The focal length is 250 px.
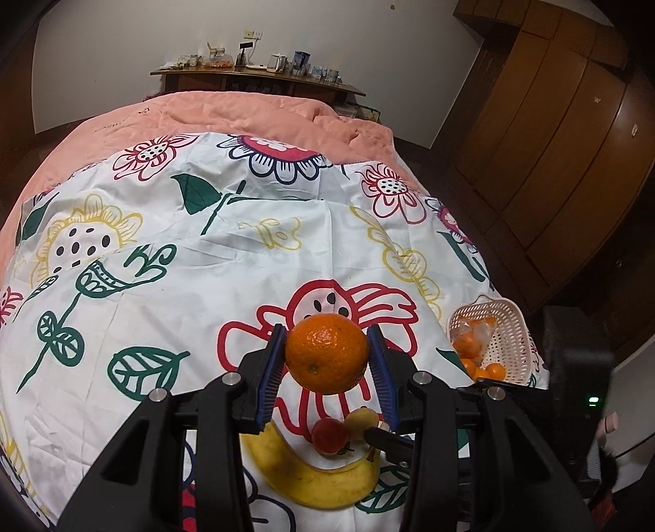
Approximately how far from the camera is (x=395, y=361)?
0.090 m

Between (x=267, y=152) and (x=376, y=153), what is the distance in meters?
0.597

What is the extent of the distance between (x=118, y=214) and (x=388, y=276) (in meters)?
0.472

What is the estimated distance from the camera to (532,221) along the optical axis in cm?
135.6

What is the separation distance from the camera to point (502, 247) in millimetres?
1645

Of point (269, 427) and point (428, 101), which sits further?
point (428, 101)

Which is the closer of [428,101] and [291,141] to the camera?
[291,141]

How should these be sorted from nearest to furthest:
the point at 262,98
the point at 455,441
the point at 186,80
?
the point at 455,441 < the point at 262,98 < the point at 186,80

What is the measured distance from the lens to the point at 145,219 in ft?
1.167

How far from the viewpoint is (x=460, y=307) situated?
14.12 inches

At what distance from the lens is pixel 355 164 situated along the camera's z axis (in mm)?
625

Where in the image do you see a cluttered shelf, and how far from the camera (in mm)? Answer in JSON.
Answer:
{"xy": [254, 73], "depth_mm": 1600}

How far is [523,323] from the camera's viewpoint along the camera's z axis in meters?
0.331

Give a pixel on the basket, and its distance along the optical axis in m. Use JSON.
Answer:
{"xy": [503, 303], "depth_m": 0.361}

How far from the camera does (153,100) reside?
31.74 inches

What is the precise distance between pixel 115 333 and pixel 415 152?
3.757m

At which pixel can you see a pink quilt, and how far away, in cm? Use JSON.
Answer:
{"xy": [246, 119], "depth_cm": 70.7}

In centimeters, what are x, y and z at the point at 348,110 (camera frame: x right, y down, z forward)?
(25.6, -163.5, 223.6)

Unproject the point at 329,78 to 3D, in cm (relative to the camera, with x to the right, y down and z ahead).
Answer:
(5.9, -202.5, 213.9)

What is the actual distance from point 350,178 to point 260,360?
508 mm
